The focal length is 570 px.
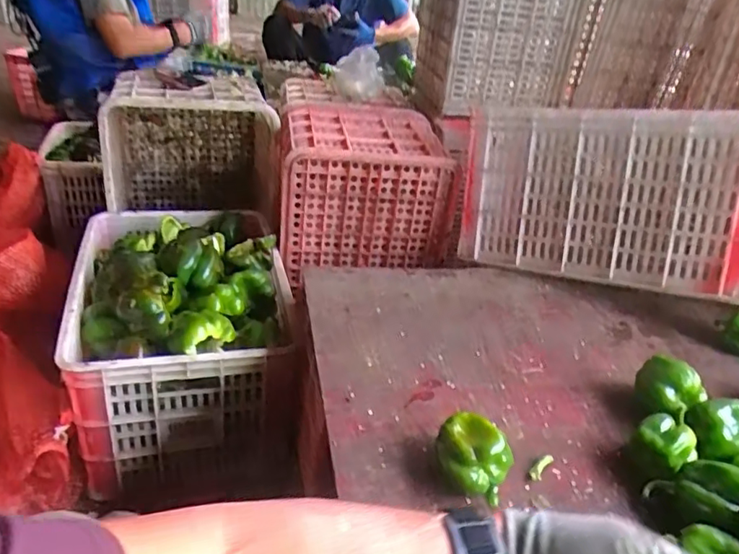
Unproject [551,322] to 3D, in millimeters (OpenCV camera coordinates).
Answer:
(293, 74, 918)

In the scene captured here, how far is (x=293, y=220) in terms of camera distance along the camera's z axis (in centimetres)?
115.7

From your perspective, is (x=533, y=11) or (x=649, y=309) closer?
(x=649, y=309)

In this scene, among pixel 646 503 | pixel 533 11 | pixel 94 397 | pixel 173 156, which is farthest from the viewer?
pixel 173 156

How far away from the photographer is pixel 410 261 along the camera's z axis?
1.22 m

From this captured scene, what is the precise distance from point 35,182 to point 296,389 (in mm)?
1191

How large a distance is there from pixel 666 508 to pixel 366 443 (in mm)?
330

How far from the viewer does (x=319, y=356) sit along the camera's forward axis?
0.78m

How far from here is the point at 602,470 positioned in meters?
0.66

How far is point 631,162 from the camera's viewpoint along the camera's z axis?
37.09 inches

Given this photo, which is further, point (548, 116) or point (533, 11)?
point (533, 11)

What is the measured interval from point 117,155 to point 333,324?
1127mm

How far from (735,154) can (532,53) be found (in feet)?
1.92

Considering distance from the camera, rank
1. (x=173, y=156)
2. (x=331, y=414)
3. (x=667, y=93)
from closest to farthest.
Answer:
1. (x=331, y=414)
2. (x=667, y=93)
3. (x=173, y=156)

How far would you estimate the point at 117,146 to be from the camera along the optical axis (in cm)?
161.9

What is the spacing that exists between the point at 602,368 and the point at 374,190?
0.55 m

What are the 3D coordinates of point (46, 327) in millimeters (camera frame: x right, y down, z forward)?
(-606, 94, 1068)

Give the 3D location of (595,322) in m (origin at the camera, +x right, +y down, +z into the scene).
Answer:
(0.373, 0.074, 0.937)

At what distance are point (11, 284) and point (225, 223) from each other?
444mm

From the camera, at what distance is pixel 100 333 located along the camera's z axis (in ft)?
3.13

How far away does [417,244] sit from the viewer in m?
1.21

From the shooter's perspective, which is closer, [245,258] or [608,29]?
[245,258]

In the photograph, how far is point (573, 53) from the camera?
1323mm
